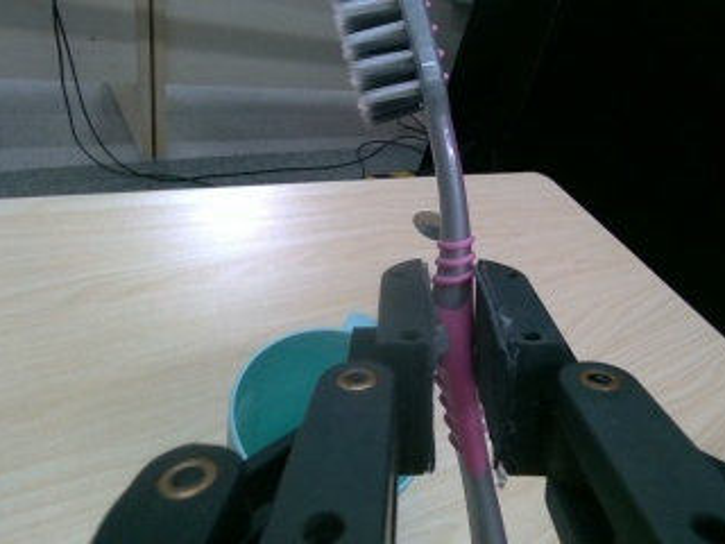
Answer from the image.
Query: Roughly how far is point [406, 109] from point [406, 162] in the actual scene?
A) 41 inches
B) 78 inches
Result: B) 78 inches
Query: How far away does point [406, 162] sit from the point where this was shot?
A) 151 inches
B) 80 inches
Result: B) 80 inches
Query: Give me the range from the camera to point [250, 307].
A) 15 inches
B) 22 inches
Result: A) 15 inches
Query: Compute the depth of point [406, 109] in camera coordinates.
A) 4 inches
B) 2 inches
Result: A) 4 inches
Query: Where along the depth axis is point [306, 141], counting from the camera?
A) 39 inches
B) 77 inches
Result: B) 77 inches
Query: which of point [10, 245] and point [402, 513] does the camera see from farther away
A) point [10, 245]
B) point [402, 513]
Result: A) point [10, 245]
Query: For this image, determine the depth of point [1, 132].
A) 118 inches
B) 81 inches
C) 173 inches
D) 55 inches
Result: D) 55 inches
Query: dist point [306, 141] to point [10, 245]?
A) 45 inches
B) 66 inches
Result: B) 66 inches
